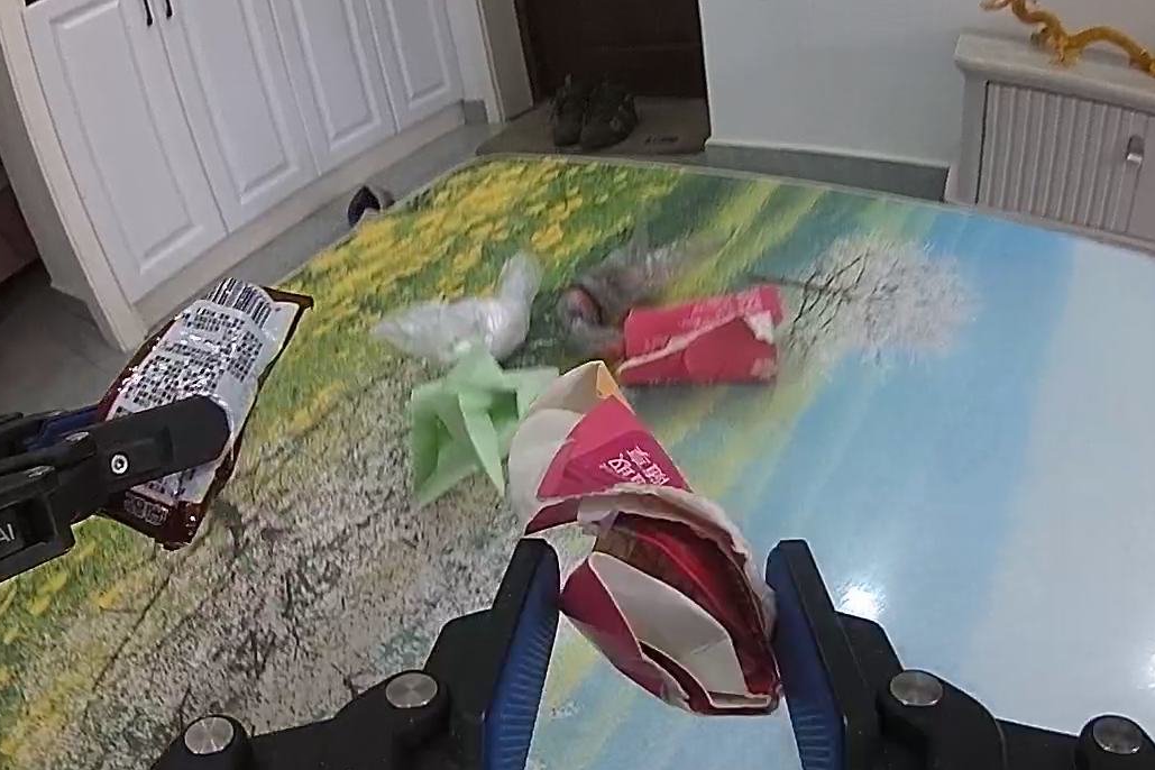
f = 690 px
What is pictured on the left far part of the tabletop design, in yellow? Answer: Yellow flowers
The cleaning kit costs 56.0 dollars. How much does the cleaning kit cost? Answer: The cleaning kit costs 56.0 dollars.
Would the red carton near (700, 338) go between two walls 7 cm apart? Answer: Yes
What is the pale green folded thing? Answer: It looks like a crumpled or folded piece of green paper.
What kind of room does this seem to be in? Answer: A room in a home
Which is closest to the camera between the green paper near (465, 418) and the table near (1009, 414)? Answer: green paper
